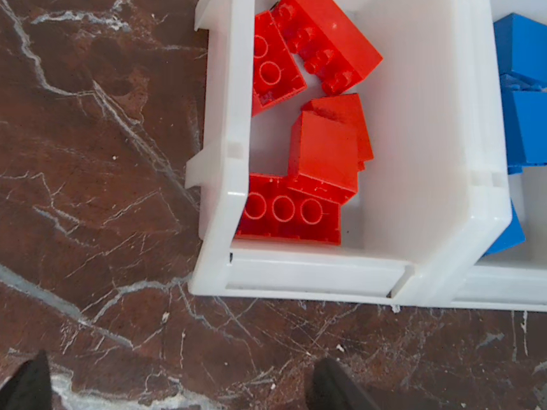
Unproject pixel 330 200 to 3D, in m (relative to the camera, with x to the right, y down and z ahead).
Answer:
(0.027, -0.004, 0.236)

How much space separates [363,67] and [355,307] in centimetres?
12.8

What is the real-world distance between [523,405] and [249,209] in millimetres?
208

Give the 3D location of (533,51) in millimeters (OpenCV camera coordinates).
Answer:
(159, -93, 301)

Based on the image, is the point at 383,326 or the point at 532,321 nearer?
the point at 383,326

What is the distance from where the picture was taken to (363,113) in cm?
28.1

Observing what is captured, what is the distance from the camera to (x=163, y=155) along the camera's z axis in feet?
0.764

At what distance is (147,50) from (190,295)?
13.2cm

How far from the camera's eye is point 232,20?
0.172 meters

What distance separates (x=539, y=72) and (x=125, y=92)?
0.840 feet

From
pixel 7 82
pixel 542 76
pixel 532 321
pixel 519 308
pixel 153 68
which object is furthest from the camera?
pixel 532 321

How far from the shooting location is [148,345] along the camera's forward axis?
0.223 m

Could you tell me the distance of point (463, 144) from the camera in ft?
0.699

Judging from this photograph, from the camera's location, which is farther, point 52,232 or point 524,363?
point 524,363

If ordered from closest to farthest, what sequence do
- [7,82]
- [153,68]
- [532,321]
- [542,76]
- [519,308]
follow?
1. [7,82]
2. [153,68]
3. [519,308]
4. [542,76]
5. [532,321]

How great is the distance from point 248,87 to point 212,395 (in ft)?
0.498

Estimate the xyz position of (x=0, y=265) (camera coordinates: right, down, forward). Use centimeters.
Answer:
(-13.5, 2.9, 19.5)

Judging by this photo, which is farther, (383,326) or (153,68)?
(383,326)

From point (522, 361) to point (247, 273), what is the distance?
20.1cm

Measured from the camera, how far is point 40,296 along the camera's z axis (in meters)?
0.202

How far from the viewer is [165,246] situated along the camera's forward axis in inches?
9.06

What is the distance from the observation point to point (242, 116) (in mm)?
171

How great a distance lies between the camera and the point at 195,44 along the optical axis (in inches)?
9.66
